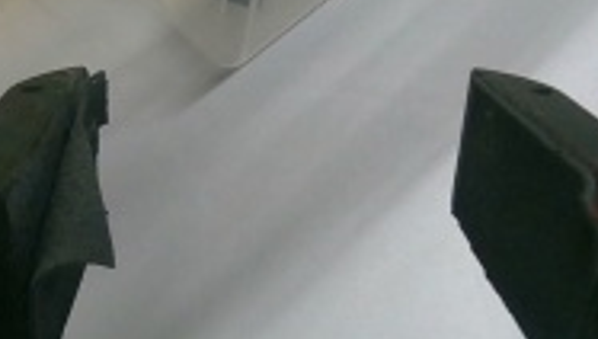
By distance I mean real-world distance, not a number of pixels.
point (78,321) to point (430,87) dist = 13.8 cm
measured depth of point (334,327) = 20.2 cm
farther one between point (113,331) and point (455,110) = point (455,110)
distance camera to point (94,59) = 22.7 cm
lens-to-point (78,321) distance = 19.1 cm
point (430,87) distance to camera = 24.2 cm
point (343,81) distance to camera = 23.8 cm
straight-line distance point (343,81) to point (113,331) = 11.1 cm
